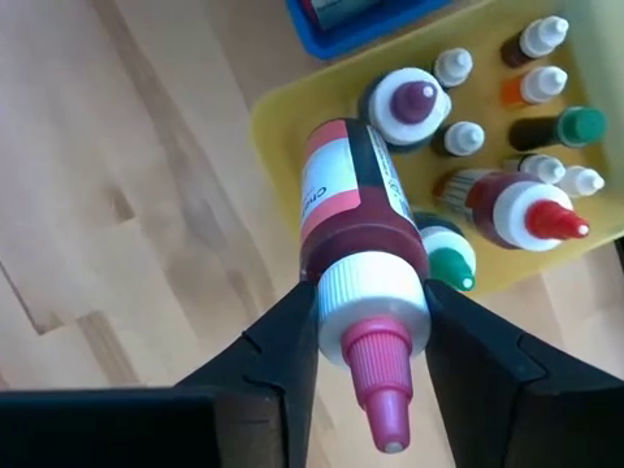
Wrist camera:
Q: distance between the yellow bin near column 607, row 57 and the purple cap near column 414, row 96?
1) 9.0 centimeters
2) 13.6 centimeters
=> 2
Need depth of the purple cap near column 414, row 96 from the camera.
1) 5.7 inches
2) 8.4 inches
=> 1
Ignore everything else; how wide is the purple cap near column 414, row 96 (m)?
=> 0.016 meters
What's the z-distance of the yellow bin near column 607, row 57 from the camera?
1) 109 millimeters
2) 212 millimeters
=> 2
